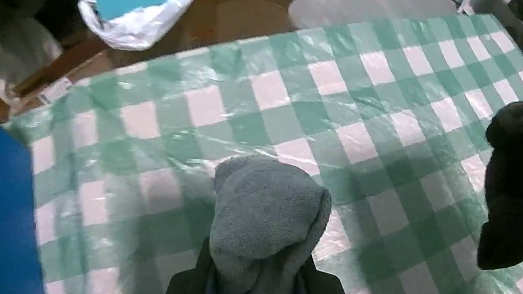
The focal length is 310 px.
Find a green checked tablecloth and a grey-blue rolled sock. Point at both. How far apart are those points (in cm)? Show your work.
Green checked tablecloth: at (383, 138), depth ≈ 27.5 cm
Grey-blue rolled sock: at (268, 215), depth ≈ 9.1 cm
Gap in the image plane ≈ 12.4 cm
Depth gap = 27.5 - 9.1 = 18.4 cm
Total distance = √(gap in the image plane² + depth gap²) = √(12.4² + 18.4²) = 22.2 cm
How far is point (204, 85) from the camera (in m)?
0.275
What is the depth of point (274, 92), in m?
0.281
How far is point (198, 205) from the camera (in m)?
0.238
